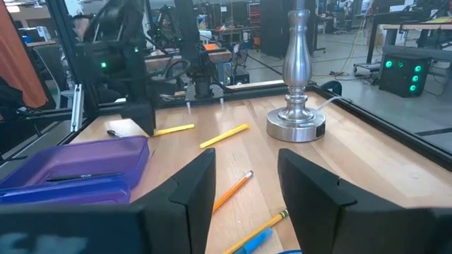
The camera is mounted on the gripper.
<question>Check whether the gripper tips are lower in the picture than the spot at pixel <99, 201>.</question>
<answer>No.</answer>
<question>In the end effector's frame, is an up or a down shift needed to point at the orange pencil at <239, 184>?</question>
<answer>You'd move down.</answer>
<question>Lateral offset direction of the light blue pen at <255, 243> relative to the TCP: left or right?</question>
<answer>Pretty sure it's right.</answer>
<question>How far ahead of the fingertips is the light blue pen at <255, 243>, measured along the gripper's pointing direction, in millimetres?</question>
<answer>Still 94 millimetres.</answer>
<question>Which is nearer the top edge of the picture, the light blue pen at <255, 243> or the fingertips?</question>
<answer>The fingertips are closer to the top edge than the light blue pen at <255, 243>.</answer>
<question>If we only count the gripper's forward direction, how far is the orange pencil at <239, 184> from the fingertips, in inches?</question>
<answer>7.7 inches more.</answer>
